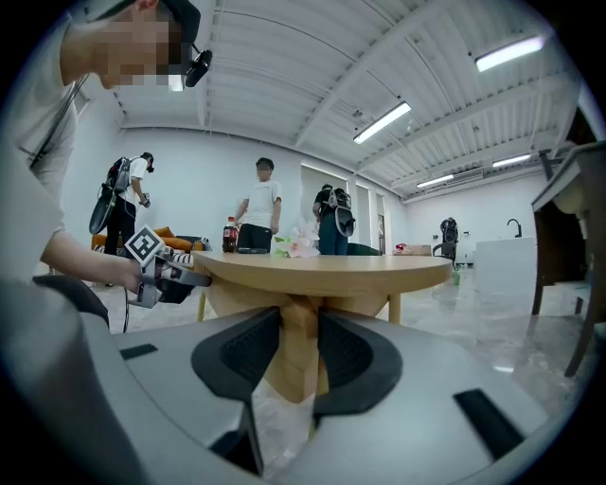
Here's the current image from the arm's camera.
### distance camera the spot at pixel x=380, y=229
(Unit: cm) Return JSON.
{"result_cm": 456.1}

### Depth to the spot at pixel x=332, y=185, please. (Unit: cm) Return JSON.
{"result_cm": 362.9}

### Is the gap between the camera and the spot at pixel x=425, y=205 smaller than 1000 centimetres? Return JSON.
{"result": true}

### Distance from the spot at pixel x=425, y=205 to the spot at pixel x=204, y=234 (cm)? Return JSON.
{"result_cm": 662.8}

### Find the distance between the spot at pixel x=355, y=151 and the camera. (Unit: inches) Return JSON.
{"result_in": 124.3}

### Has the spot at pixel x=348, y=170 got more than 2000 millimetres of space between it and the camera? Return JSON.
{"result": true}

